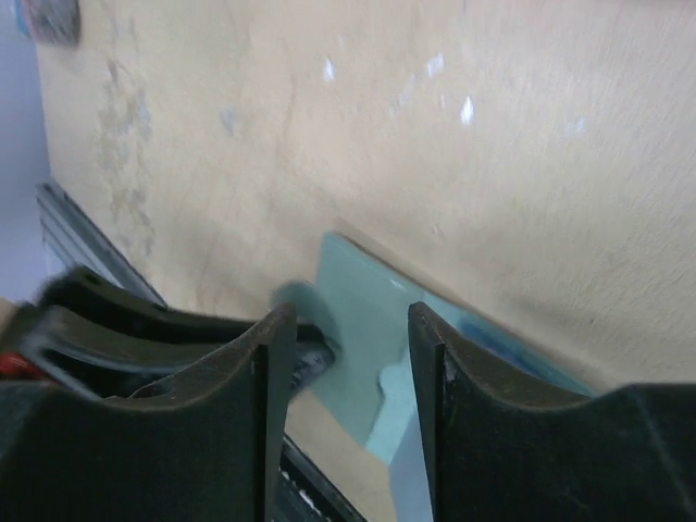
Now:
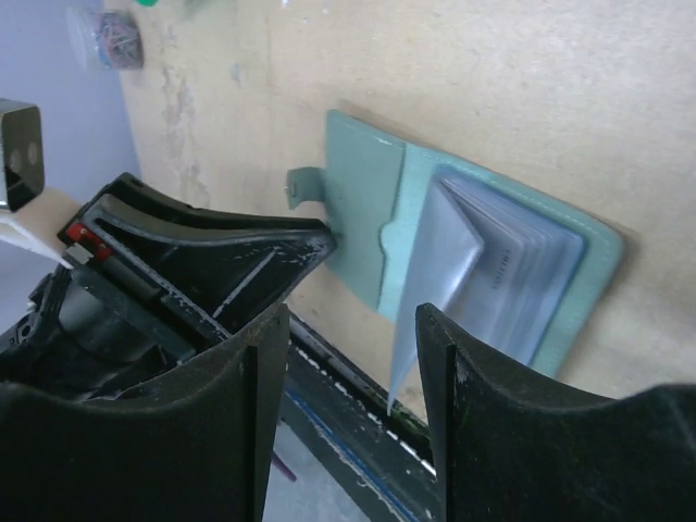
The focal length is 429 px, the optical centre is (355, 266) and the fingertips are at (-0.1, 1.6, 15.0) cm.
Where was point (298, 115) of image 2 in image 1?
[315, 207]
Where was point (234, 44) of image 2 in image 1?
[233, 85]
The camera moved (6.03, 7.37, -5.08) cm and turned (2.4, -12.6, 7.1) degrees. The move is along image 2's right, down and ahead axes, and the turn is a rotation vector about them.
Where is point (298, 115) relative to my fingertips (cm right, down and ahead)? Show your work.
In image 1: (315, 207)
Lens distortion: small
Corrected for the turn = (315, 207) rotated by (-2.4, 12.6, -7.1) degrees = (404, 225)
Parallax in y = 225 - 115 = 110 px
Pixels from centre = 225 - 266 = -41 px
Depth = (focal length * move down - pixels from centre * move ahead) / parallax = (429 * 7.37 - (-41) * (-5.08)) / 110 = (3161.73 - 208.28) / 110 = 2953.45 / 110 = 26.8 cm
Right of the camera = (x - centre x) * depth / focal length = (298 - 355) * 26.8 / 429 = -3.6 cm
Down from the camera = (y - centre y) * depth / focal length = (115 - 266) * 26.8 / 429 = -9.4 cm
Offset = (right, down, depth) - fingertips = (-3.6, -9.4, 26.8) - (-0.1, 1.6, 15.0) = (-3.5, -11.0, 11.8) cm
Between the fingers? no
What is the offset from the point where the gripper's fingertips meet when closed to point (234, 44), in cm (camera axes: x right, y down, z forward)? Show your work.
In image 1: (233, 85)
Lens distortion: small
Corrected for the turn = (233, 85) rotated by (-2.4, 12.6, -7.1) degrees = (312, 123)
Parallax in y = 123 - 44 = 79 px
Pixels from centre = 123 - 266 = -143 px
Depth = (focal length * move down - pixels from centre * move ahead) / parallax = (429 * 7.37 - (-143) * (-5.08)) / 79 = (3161.73 - 726.44) / 79 = 2435.29 / 79 = 30.8 cm
Right of the camera ~ -8.8 cm
Down from the camera ~ -16.2 cm
Offset = (right, down, depth) - fingertips = (-8.8, -16.2, 30.8) - (-0.1, 1.6, 15.0) = (-8.7, -17.8, 15.8) cm
Between the fingers? no
